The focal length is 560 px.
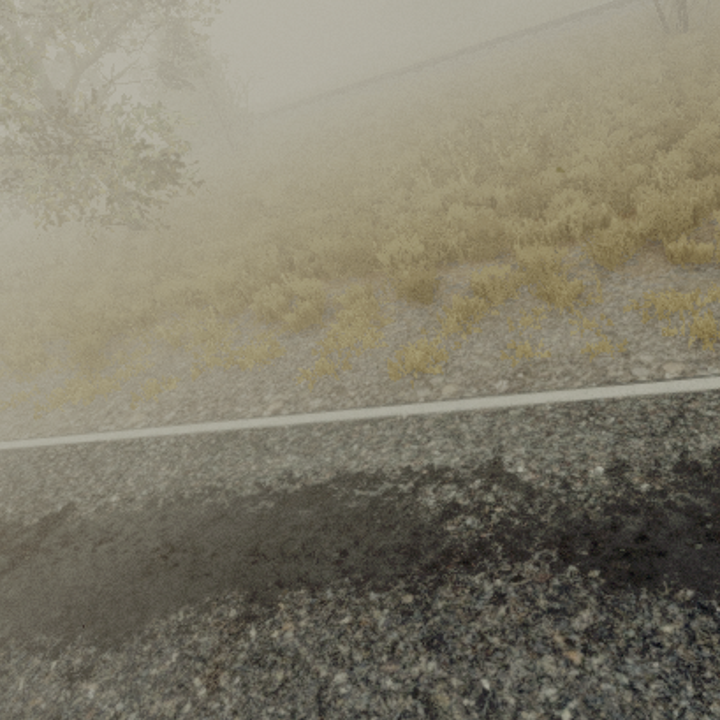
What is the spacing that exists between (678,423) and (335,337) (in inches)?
169

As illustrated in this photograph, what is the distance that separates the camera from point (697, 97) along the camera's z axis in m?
10.2

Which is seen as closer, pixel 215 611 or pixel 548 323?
pixel 215 611

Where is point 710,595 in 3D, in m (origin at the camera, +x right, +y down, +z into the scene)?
(1.83, 1.21, 2.93)

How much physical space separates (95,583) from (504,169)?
9091mm

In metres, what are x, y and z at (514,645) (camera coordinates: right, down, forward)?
(0.83, 1.50, 3.08)

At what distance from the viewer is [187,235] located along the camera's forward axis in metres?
13.9

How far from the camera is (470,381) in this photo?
553 cm

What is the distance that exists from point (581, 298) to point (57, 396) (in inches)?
283

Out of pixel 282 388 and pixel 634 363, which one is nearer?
pixel 634 363

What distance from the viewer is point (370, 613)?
11.7ft

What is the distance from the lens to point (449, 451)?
15.0 ft

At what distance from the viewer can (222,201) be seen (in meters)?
16.6

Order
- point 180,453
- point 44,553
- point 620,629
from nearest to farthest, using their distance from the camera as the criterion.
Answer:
point 620,629
point 44,553
point 180,453

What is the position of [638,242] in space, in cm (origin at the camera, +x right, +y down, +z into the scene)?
(341, -146, 659)

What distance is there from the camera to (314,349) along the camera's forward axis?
702 centimetres

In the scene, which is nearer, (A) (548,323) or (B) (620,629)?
(B) (620,629)

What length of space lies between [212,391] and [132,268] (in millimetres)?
7212

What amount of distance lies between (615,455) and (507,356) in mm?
1815

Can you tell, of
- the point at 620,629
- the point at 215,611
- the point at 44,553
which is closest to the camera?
the point at 620,629

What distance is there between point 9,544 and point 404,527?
3.81 m

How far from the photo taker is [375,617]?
11.6 ft

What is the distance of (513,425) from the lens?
4.58 m
